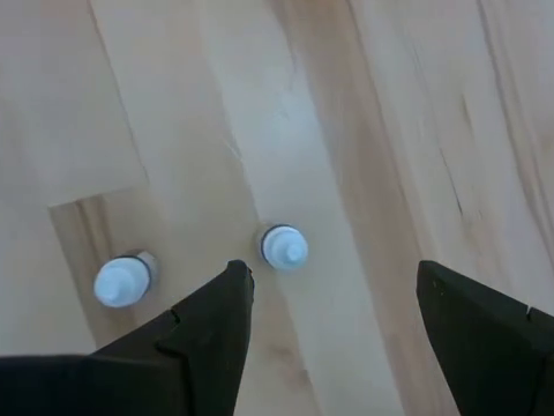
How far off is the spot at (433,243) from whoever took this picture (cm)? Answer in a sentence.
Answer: From where the picture was taken, the spot at (433,243) is about 20.4 cm away.
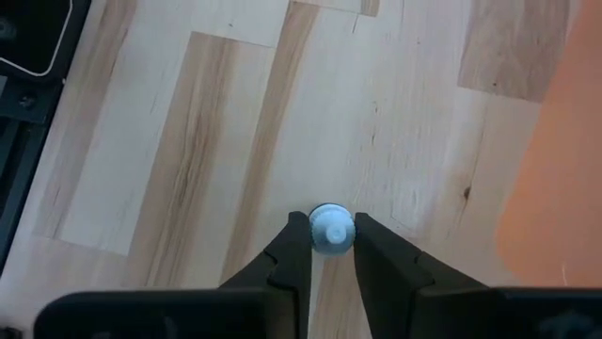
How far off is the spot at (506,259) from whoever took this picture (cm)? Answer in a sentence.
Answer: From where the picture was taken, the spot at (506,259) is about 13.2 cm away.
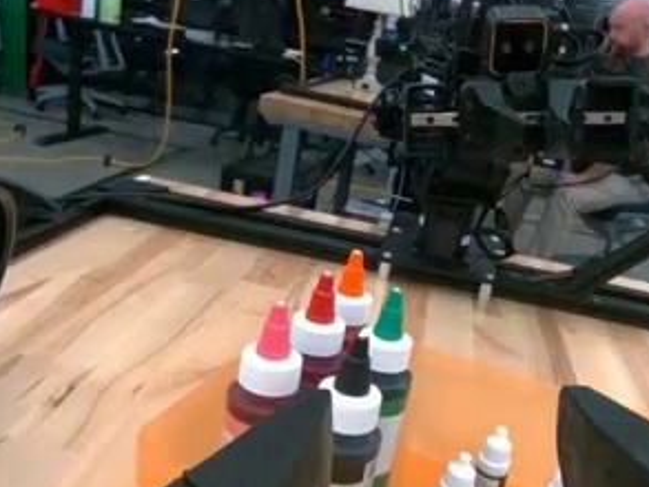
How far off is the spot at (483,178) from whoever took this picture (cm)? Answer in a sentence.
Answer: From where the picture was taken, the spot at (483,178) is about 71.2 cm away.
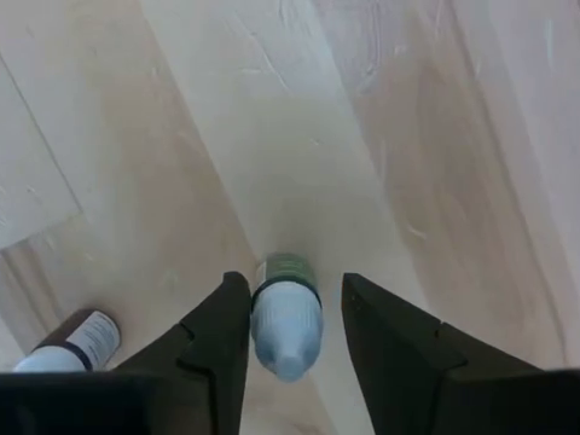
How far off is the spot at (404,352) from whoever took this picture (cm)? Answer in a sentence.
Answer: From where the picture was taken, the spot at (404,352) is about 7.1 cm away.
